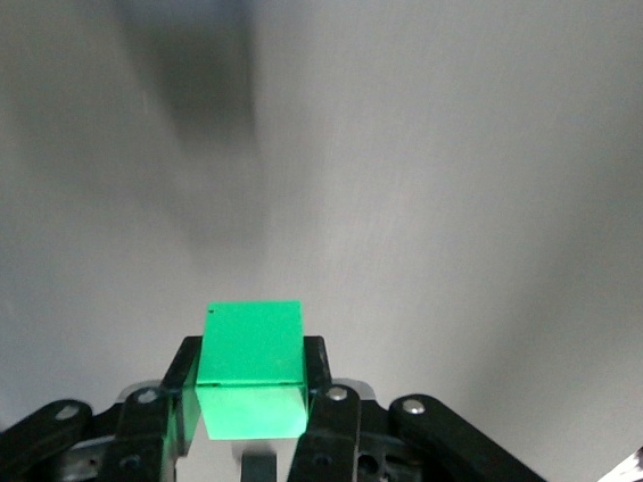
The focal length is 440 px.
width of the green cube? 3.2 centimetres
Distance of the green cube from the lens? 13.1 centimetres
